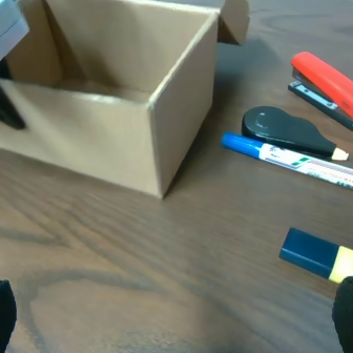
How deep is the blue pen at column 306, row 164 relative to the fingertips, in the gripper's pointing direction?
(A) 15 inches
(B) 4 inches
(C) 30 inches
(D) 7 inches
(D) 7 inches
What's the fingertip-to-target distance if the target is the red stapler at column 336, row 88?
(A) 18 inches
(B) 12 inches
(B) 12 inches
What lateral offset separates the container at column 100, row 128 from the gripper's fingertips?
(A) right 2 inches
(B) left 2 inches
(B) left 2 inches
